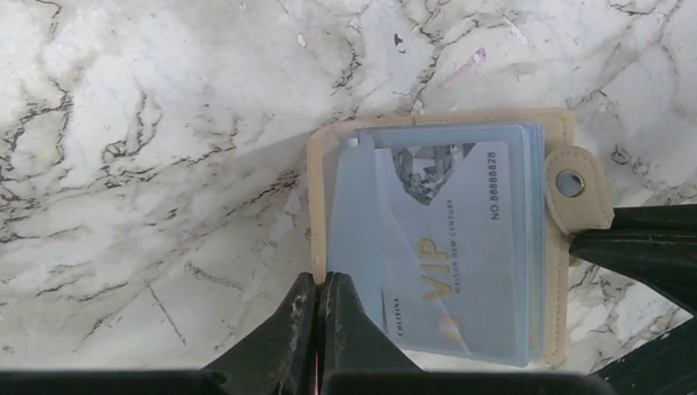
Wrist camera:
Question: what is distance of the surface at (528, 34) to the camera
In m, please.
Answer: It's about 0.218 metres away.

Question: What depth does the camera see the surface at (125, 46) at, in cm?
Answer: It's roughly 16.7 centimetres from the lens.

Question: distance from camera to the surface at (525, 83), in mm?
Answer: Approximately 223 millimetres.

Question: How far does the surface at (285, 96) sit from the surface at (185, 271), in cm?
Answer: Around 7.7 centimetres, point to point.

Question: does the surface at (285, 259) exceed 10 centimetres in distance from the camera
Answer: Yes.

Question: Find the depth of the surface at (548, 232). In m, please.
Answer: Roughly 0.185 metres from the viewpoint.

